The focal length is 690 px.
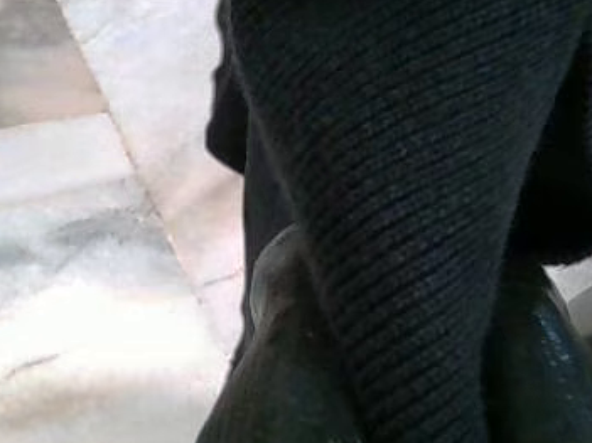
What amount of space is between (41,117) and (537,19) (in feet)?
3.21

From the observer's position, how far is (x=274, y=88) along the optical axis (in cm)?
6.3

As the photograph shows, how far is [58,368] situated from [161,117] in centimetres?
37.1

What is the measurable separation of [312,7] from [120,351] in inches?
31.53

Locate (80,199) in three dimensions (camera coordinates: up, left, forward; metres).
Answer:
(0.027, 0.277, 0.902)

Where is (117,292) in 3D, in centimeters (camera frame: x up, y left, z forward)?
(-8.7, 21.6, 84.8)

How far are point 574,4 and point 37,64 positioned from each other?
1.04 m

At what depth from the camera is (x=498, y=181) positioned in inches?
2.34

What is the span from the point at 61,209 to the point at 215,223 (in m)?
0.19

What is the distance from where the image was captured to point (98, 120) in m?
0.96

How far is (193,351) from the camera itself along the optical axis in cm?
82.5

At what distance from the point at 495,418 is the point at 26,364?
81.6cm

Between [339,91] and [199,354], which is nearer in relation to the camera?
[339,91]

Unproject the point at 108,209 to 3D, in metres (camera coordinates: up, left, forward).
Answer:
(0.014, 0.240, 0.899)

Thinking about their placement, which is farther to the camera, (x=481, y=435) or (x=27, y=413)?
(x=27, y=413)

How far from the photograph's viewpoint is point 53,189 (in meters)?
0.91

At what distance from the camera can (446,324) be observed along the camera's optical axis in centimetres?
5.6

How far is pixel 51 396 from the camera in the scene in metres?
0.78

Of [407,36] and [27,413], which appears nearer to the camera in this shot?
[407,36]

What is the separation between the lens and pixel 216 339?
2.741 feet

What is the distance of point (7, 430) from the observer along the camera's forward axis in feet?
2.49
